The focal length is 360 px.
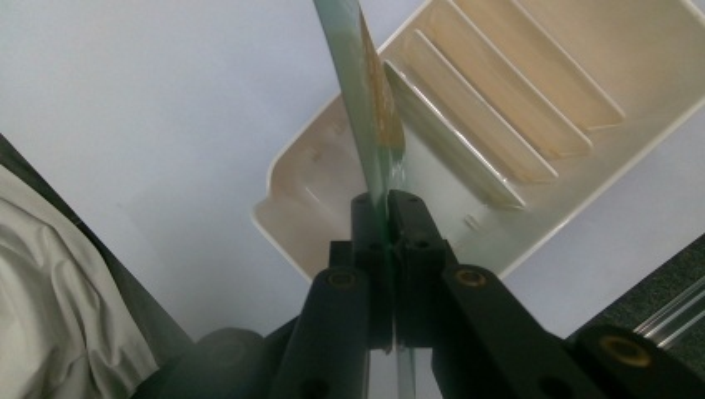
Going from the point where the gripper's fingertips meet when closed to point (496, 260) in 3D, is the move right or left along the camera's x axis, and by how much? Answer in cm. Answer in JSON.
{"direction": "right", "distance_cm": 7.6}

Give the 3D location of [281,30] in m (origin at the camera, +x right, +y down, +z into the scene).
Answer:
(-0.055, -0.131, 0.280)

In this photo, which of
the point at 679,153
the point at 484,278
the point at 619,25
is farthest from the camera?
the point at 679,153

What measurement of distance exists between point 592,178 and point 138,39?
34.4 cm

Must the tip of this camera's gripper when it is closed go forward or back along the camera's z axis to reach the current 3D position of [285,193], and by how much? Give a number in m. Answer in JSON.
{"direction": "forward", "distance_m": 0.157}

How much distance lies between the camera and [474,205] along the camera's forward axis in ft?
0.91

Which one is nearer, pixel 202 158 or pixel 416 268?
pixel 416 268

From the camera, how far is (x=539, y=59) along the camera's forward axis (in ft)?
0.76

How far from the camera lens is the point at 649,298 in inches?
37.24

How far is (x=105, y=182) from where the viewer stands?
0.32 metres

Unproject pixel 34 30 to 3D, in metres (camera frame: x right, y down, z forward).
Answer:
(-0.271, -0.143, 0.306)

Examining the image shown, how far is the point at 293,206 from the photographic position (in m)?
0.27

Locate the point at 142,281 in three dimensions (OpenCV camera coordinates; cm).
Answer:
(-18.8, 7.4, 32.2)

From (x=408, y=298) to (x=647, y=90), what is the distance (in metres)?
0.22

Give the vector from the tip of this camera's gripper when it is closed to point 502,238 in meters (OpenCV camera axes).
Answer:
(0.086, 0.018, 0.115)

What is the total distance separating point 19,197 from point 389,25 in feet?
1.54

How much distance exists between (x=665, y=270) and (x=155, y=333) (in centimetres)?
116.5

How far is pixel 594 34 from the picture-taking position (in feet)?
0.75

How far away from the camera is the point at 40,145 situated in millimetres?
318

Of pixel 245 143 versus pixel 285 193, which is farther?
pixel 245 143

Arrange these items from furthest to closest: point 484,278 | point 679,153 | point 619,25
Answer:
point 679,153 > point 619,25 > point 484,278

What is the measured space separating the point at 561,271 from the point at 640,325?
953mm

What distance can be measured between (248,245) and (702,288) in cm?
118.2

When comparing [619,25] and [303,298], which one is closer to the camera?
[619,25]

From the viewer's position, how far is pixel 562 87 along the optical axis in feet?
0.77

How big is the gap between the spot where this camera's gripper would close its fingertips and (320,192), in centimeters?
18.1

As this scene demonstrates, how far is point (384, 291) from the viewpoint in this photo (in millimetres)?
83
